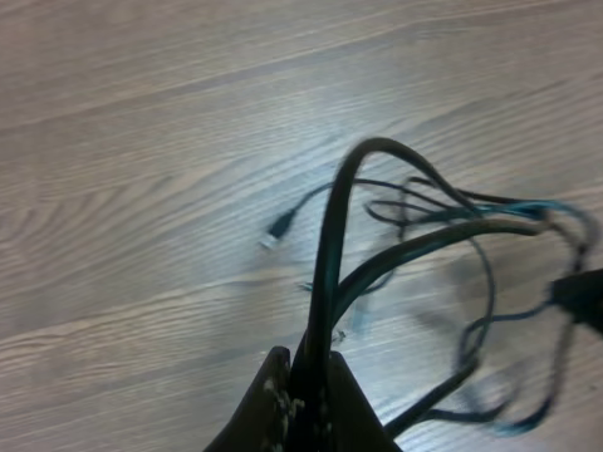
### Estimate the camera's range to the point at (452, 64). Answer in inches. Digits only.
17.8

### Estimate the camera's range to the point at (362, 210). Answer in inches. Digits only.
17.2

### Estimate the camera's range to the point at (216, 329). Answer in inches. Digits only.
16.7

